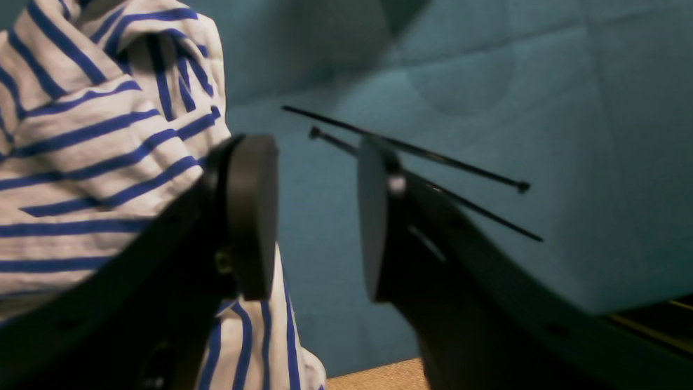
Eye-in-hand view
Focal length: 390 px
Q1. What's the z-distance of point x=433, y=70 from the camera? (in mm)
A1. Looks like 227 millimeters.

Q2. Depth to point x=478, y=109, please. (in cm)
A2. Maybe 23.0 centimeters.

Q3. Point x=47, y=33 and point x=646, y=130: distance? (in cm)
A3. roughly 33.3 centimeters

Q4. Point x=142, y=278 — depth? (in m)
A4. Somewhere near 0.063 meters.

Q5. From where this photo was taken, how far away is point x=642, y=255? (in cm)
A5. I'd estimate 24.4 centimeters.

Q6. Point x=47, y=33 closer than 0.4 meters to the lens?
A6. Yep.

